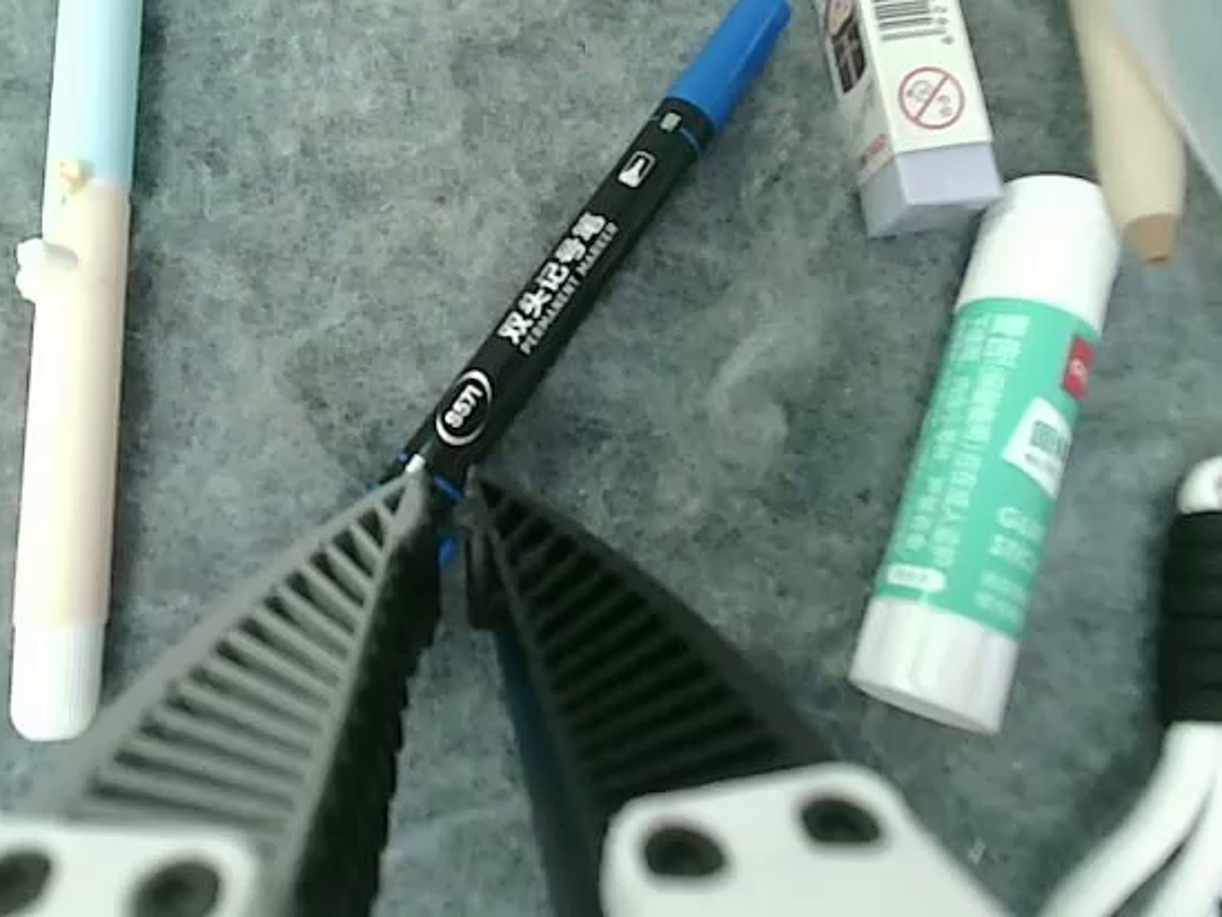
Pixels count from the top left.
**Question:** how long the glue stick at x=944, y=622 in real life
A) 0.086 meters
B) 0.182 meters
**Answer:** A) 0.086 meters

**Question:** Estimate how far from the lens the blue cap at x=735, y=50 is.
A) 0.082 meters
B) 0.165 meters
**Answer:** B) 0.165 meters

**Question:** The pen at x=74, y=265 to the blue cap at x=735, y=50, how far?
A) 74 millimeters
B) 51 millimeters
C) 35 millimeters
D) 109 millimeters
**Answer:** D) 109 millimeters

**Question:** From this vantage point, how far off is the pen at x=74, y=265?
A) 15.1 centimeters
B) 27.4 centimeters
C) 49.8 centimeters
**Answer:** A) 15.1 centimeters

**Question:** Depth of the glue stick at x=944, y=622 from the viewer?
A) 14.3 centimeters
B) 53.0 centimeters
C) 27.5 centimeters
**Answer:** A) 14.3 centimeters

